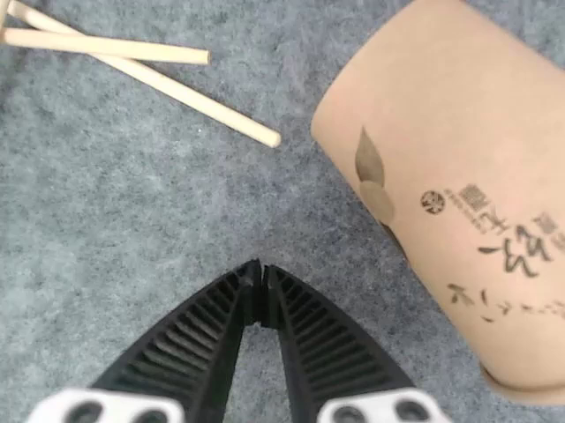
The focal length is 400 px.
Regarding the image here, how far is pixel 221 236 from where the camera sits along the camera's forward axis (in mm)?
137

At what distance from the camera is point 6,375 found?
0.13 m

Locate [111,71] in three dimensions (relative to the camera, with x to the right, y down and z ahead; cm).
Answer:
(-6.5, -5.0, 14.3)

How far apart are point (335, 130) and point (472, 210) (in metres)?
0.04

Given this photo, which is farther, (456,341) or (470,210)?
(456,341)

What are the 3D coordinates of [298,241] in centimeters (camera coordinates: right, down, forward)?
(0.3, 1.0, 13.8)

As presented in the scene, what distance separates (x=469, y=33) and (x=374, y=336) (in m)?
0.10

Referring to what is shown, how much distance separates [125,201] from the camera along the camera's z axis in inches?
5.44

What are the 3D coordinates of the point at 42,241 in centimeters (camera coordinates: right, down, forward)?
(-8.4, 1.0, 13.6)

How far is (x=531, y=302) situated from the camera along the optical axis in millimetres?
83

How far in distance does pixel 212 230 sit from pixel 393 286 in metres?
0.07

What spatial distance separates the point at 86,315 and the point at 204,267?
4.2 centimetres

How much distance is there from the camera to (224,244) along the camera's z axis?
0.14 meters

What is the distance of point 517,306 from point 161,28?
0.14 metres

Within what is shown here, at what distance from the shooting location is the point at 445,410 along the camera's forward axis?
13.6 cm

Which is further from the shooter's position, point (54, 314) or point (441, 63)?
point (54, 314)

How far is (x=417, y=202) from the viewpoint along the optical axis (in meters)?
0.09

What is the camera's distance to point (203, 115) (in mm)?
142

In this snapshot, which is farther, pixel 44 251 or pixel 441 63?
pixel 44 251

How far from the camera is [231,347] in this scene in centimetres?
10.4
